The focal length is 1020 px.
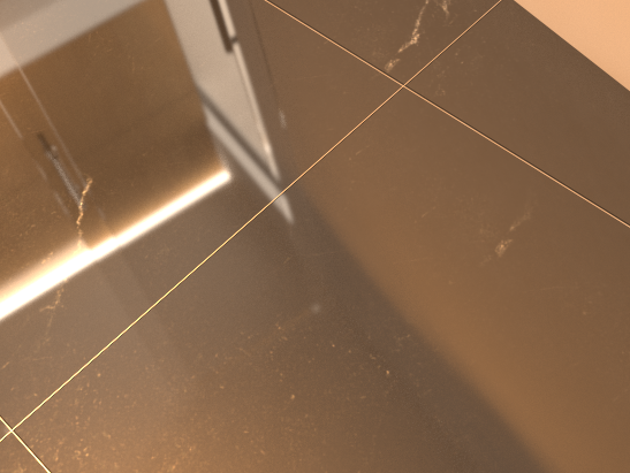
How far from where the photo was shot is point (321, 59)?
85.7 inches

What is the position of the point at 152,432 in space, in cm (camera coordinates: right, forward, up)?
(-27, 175, -33)

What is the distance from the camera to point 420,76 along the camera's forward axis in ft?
6.91

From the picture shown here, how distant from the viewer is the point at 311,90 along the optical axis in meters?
2.13

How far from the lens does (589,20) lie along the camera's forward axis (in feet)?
6.50

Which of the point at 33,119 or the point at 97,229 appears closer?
the point at 97,229

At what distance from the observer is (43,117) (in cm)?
220

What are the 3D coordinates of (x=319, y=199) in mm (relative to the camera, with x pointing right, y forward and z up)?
(9, 1969, 71)

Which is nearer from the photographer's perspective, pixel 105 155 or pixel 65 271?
pixel 65 271

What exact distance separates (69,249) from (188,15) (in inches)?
25.3

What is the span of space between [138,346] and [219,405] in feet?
0.65

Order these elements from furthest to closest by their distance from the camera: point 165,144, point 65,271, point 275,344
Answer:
point 165,144, point 65,271, point 275,344

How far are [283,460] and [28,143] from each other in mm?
923

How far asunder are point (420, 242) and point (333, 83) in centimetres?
45

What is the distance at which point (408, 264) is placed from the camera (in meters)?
1.86

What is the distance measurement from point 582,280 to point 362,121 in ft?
1.84

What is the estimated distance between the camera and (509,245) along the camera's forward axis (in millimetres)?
1844

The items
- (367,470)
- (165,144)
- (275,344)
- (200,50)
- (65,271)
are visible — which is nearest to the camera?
(367,470)

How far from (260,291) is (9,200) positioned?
584mm

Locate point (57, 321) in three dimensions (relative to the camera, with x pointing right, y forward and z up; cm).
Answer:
(-47, 191, -16)

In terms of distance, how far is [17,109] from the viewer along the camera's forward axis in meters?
2.23

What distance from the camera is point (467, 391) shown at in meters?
1.70

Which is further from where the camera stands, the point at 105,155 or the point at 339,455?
the point at 105,155
